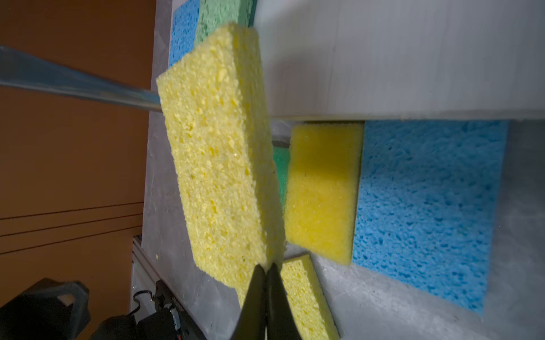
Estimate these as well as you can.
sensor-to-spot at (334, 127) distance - 171 millimeters
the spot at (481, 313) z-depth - 116 millimeters
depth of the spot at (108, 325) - 323 millimeters
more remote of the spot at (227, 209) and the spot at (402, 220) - The spot at (402, 220)
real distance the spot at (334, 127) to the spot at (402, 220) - 86 millimeters
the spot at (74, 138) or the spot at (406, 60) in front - The spot at (406, 60)
